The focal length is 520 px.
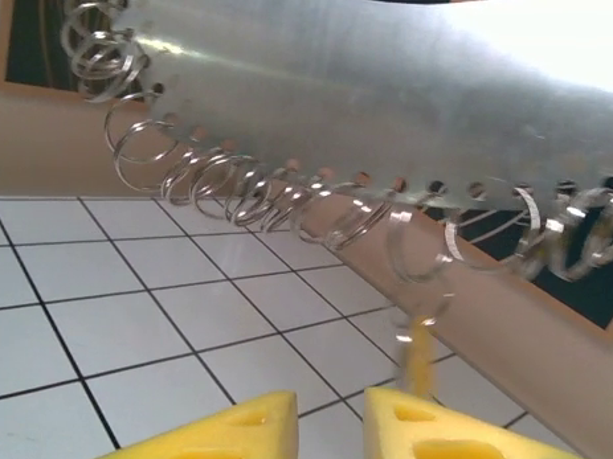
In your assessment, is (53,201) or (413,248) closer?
(53,201)

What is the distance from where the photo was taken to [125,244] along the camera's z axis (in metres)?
0.602

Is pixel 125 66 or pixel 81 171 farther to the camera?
pixel 81 171

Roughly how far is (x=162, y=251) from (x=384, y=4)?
526 mm

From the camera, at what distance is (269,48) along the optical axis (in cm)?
13.6

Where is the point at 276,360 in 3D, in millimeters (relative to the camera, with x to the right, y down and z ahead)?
(-29, 125, 503)

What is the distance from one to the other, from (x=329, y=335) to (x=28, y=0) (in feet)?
1.670

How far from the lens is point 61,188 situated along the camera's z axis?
2.357 ft

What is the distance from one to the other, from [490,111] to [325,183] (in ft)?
0.142

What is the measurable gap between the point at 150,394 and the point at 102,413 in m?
0.040

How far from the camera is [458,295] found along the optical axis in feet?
2.163

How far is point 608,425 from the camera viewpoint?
534 mm

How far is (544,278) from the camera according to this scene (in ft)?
1.906

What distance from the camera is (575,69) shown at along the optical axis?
115 millimetres

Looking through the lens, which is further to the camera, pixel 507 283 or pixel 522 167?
pixel 507 283

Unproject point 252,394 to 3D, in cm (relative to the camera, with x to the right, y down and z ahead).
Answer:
(-4.6, 14.2, 45.0)

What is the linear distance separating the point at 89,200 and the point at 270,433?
65.6 cm

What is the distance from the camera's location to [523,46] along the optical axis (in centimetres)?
11.8

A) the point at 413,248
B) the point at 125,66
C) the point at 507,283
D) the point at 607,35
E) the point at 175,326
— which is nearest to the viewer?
the point at 607,35

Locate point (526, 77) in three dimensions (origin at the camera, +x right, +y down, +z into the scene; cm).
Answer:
(5.0, -3.5, 11.8)

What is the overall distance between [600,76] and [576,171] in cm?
2.2

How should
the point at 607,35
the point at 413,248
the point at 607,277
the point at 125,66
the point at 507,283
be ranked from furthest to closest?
the point at 413,248 > the point at 507,283 > the point at 607,277 > the point at 125,66 > the point at 607,35

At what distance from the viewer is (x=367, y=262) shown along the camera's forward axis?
760 mm
